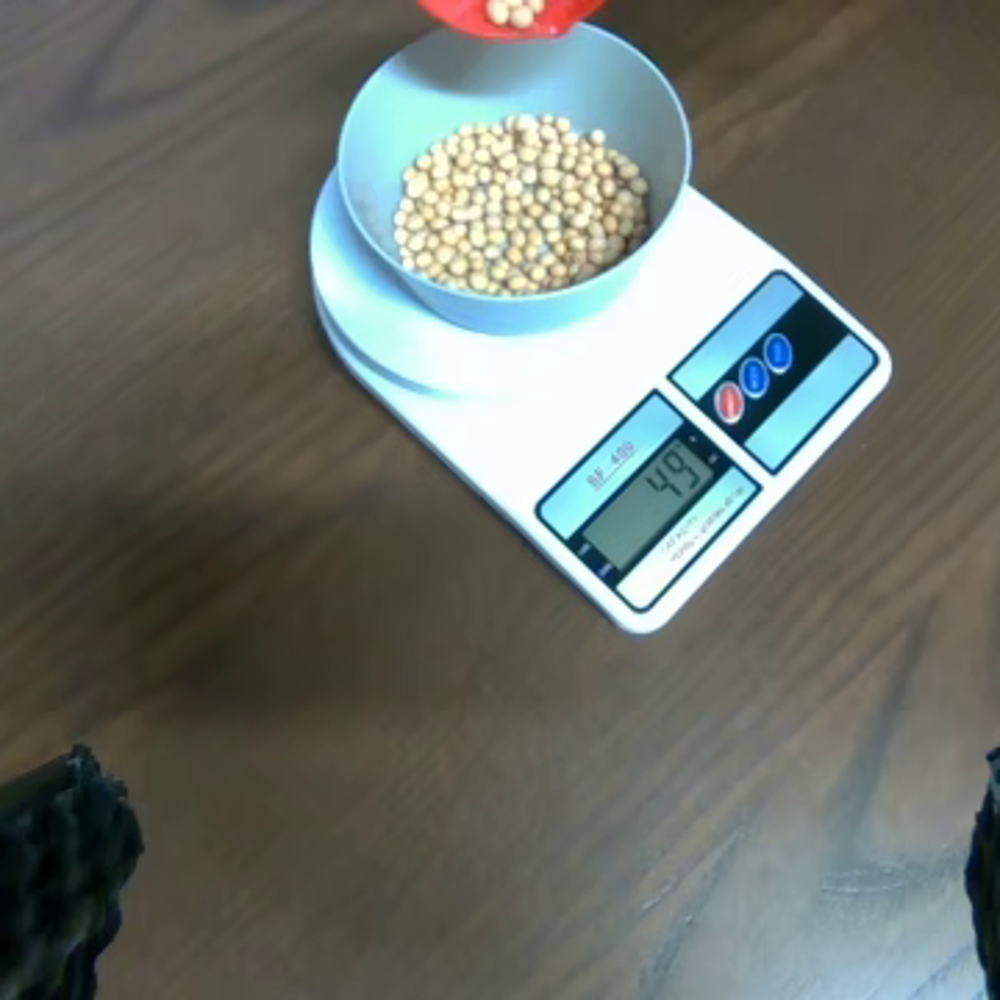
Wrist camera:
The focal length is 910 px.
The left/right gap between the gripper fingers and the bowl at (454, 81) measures 3.8 cm to the left.
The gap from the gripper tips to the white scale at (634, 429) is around 25.3 cm.
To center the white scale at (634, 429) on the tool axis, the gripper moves 3.0 cm to the right and 5.3 cm down.
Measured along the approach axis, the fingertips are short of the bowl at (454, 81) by 30.1 cm.
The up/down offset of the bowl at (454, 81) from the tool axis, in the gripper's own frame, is 6.5 cm up.
